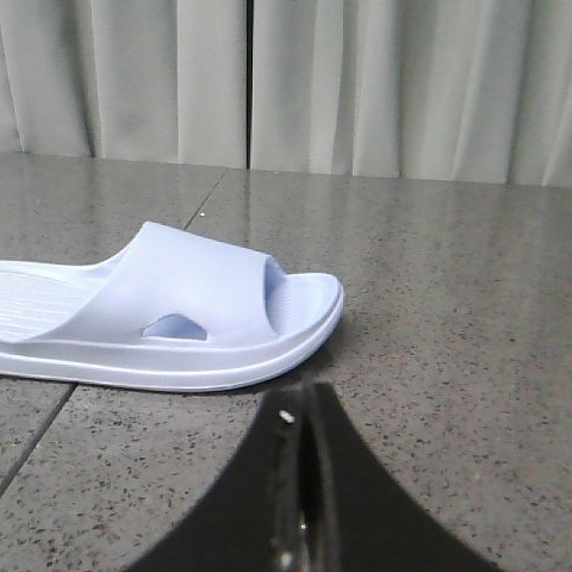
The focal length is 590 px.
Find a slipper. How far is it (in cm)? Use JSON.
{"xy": [185, 312], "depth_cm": 28.7}
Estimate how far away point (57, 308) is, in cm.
31.3
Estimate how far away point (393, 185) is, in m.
0.69
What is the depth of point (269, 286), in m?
0.34
